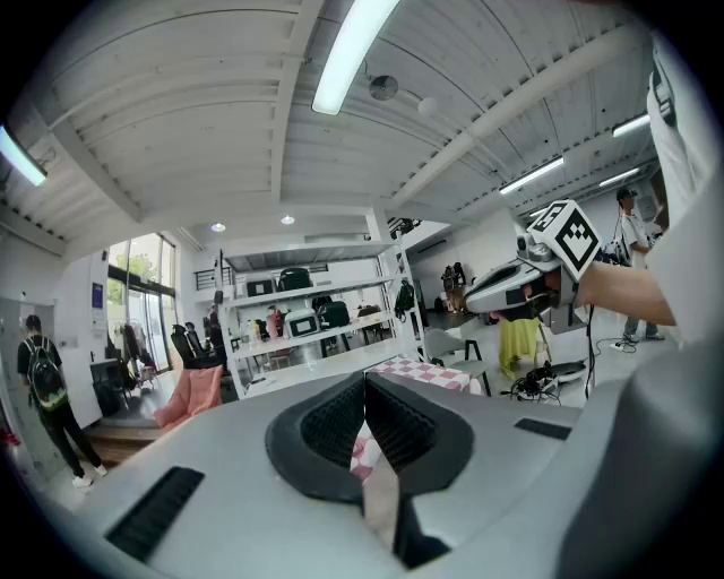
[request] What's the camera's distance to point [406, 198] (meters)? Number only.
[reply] 2.571
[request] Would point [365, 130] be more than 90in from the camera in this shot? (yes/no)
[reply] no
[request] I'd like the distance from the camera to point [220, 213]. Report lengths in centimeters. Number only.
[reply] 167.2
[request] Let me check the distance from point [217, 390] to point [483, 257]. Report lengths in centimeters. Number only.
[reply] 599.3
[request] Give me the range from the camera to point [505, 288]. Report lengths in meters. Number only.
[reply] 0.172
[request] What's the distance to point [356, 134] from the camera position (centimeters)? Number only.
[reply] 141.8
